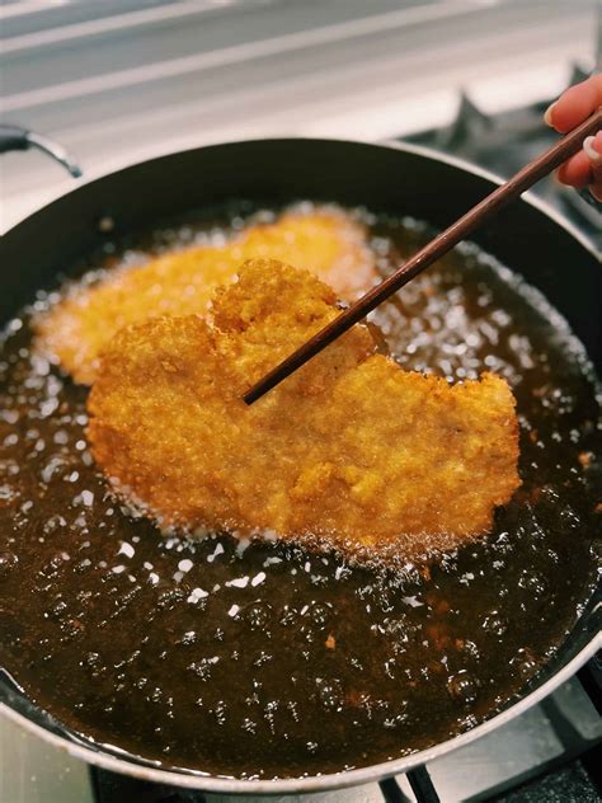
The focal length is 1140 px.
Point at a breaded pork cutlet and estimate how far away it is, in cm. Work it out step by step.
Pixel: (302, 431)
Edges: (97, 381), (516, 477)
Size in the image = √((516 − 97)² + (477 − 381)²) = 430 px
True size ≈ 18.5 cm
Distance from the camera = focal length × true size / size in the image = 1140 × 18.5 / 430 = 49.0 cm
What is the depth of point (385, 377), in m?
0.491
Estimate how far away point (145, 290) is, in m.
0.572
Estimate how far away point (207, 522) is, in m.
0.492
